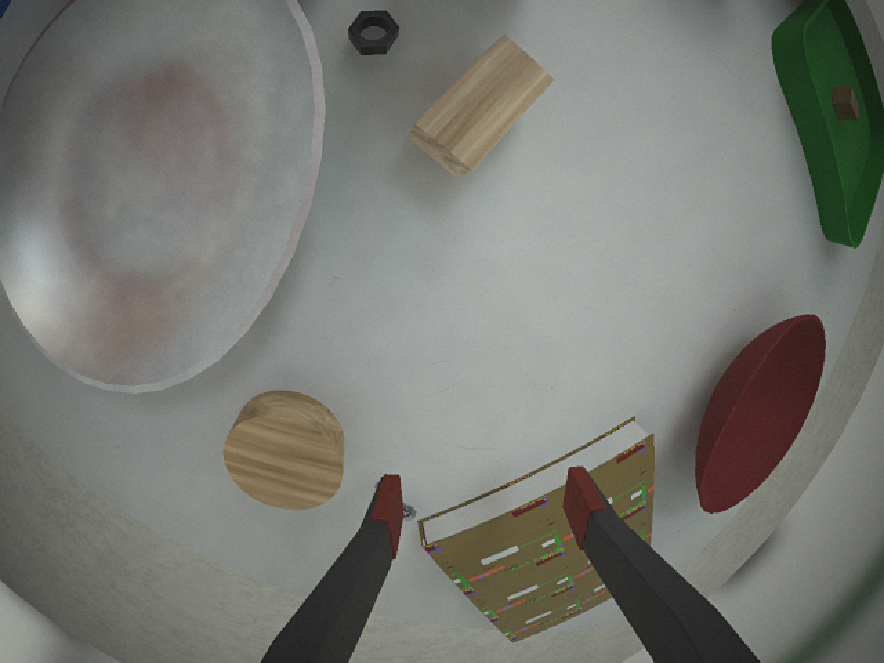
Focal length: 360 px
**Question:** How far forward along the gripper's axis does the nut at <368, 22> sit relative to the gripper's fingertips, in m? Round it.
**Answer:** 0.01m along the approach axis.

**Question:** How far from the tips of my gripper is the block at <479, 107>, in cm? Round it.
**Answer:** 13cm from the fingertips.

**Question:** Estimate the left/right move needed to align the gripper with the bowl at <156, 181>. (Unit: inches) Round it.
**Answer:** I'd say 5in to the left.

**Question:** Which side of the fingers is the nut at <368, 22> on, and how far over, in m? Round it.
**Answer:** About 0.04m to the left.

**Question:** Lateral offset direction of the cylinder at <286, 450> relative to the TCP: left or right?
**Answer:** From what I can see, left.

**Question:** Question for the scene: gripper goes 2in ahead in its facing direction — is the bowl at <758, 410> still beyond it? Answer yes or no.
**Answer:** Yes.

